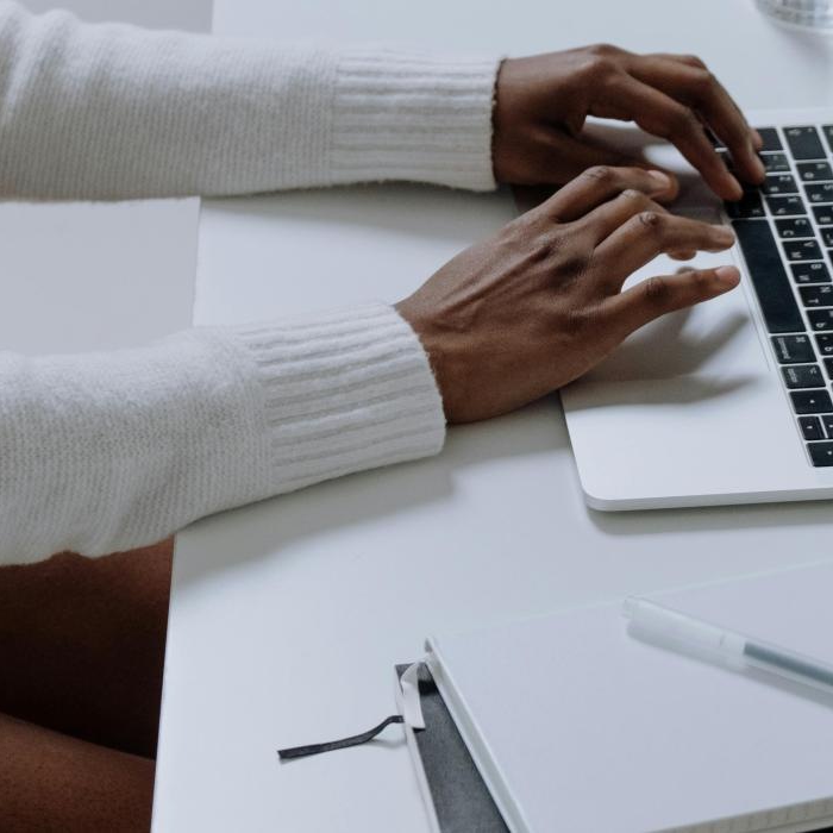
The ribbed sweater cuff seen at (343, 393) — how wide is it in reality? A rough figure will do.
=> 8 cm
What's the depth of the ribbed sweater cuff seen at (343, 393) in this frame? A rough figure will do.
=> 122 cm
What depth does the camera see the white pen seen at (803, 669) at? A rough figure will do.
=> 108 cm
